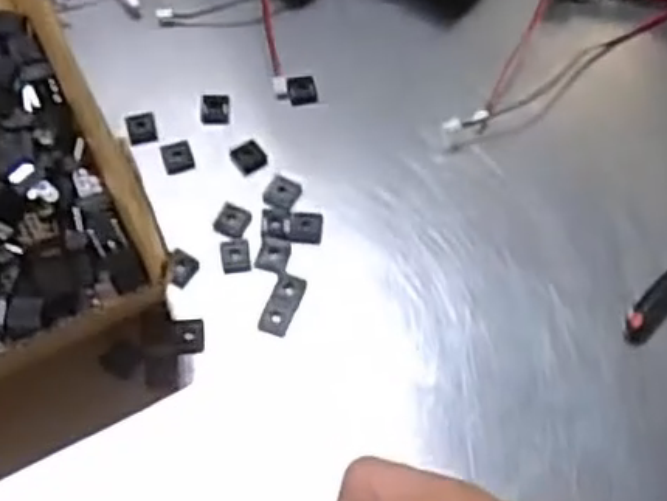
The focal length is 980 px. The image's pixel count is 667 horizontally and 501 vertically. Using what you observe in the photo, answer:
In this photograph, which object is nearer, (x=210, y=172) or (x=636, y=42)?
(x=210, y=172)

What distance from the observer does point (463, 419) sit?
37.8cm

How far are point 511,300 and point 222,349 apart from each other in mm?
119

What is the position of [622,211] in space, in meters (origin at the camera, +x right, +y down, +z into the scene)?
(0.125, -0.017, 0.428)

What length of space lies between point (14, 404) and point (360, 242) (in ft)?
0.499

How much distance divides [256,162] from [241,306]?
0.232 ft

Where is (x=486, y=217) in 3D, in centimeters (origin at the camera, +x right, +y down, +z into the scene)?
(6.6, -1.4, 42.4)

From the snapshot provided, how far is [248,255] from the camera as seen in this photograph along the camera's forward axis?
1.346 ft

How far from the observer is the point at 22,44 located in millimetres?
406

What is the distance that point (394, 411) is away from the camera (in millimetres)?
382

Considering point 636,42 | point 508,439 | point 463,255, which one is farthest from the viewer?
point 636,42

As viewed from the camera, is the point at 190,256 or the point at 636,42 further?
the point at 636,42

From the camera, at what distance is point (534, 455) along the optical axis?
0.371 meters

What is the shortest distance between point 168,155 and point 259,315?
0.088 m

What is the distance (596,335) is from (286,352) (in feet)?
0.406

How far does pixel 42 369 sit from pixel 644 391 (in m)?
0.230

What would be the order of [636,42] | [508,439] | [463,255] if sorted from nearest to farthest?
[508,439], [463,255], [636,42]

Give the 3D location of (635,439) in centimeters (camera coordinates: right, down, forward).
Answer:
(11.3, 7.1, 37.4)

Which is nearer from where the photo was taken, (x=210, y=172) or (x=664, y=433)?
(x=664, y=433)

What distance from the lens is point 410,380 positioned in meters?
0.386

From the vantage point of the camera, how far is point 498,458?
0.370 meters

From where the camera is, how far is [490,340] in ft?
1.292

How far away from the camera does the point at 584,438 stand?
374 millimetres
